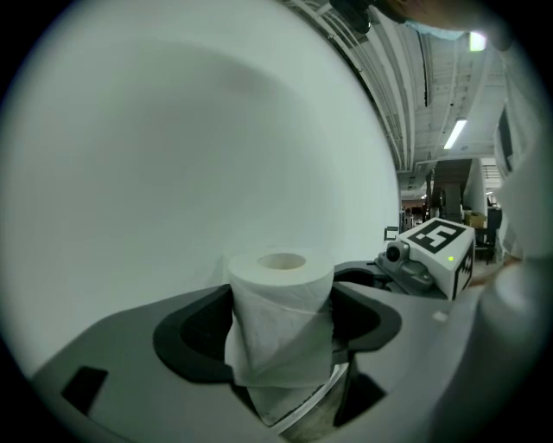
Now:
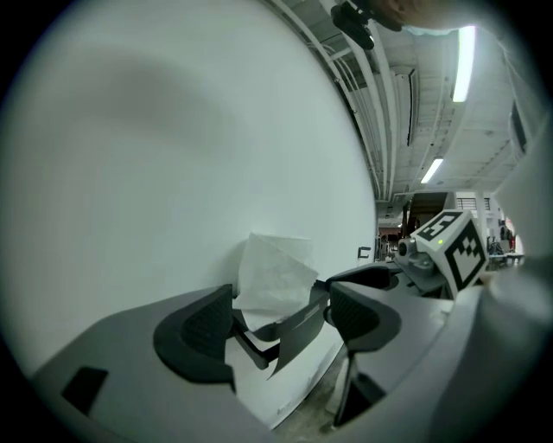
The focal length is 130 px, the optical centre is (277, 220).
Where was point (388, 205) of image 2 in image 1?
[410, 175]
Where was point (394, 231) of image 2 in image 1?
[418, 203]
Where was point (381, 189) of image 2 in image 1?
[402, 157]
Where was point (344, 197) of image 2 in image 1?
[363, 169]
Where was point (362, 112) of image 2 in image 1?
[369, 71]
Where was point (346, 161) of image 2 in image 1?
[360, 124]
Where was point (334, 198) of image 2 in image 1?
[350, 170]
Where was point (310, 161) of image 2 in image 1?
[306, 119]
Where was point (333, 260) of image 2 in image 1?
[355, 251]
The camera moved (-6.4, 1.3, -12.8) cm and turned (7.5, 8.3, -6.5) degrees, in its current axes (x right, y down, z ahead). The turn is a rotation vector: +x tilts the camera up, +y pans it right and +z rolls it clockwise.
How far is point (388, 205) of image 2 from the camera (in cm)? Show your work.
In image 1: (410, 175)
Lens distortion: too large to triangulate
Estimated depth ~ 421.8 cm
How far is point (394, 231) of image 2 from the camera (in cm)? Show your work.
In image 1: (418, 203)
Lens distortion: too large to triangulate
Estimated depth ~ 442.4 cm
